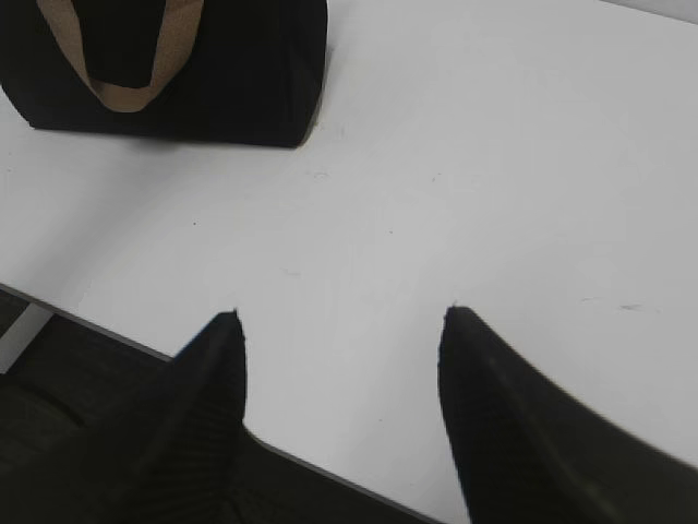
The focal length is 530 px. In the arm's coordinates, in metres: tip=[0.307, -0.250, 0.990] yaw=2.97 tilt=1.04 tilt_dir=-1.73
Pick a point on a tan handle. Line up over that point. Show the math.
Tan handle: at (178, 32)
Where the gripper would land: (344, 509)
Offset right in the picture ≈ -0.117 m
Offset up in the picture ≈ 0.297 m
Picture right, in the arm's axes = (cos(yaw), sin(yaw)) = (cos(2.97), sin(2.97)) = (-0.985, 0.171)
Picture up, in the arm's axes = (-sin(yaw), cos(yaw)) = (-0.171, -0.985)
Move = offset right × picture right + offset up × picture up = -0.117 × (-0.985, 0.171) + 0.297 × (-0.171, -0.985) = (0.064, -0.313) m
Goal = tip + move = (0.307, -0.250) + (0.064, -0.313) = (0.371, -0.563) m
Length of the move = √(0.064² + (-0.313)²) = 0.319 m
Lined up before the move (within 0.02 m)? 0.319 ≥ 0.02, so no
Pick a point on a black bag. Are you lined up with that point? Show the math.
Black bag: at (200, 70)
Where the gripper would land: (344, 509)
Offset right in the picture ≈ -0.107 m
Offset up in the picture ≈ 0.297 m
Picture right, in the arm's axes = (cos(yaw), sin(yaw)) = (cos(2.97), sin(2.97)) = (-0.985, 0.171)
Picture up, in the arm's axes = (-sin(yaw), cos(yaw)) = (-0.171, -0.985)
Move = offset right × picture right + offset up × picture up = -0.107 × (-0.985, 0.171) + 0.297 × (-0.171, -0.985) = (0.055, -0.311) m
Goal = tip + move = (0.307, -0.250) + (0.055, -0.311) = (0.362, -0.561) m
Length of the move = √(0.055² + (-0.311)²) = 0.316 m
Lined up (within 0.02 m)? 0.316 ≥ 0.02, so no
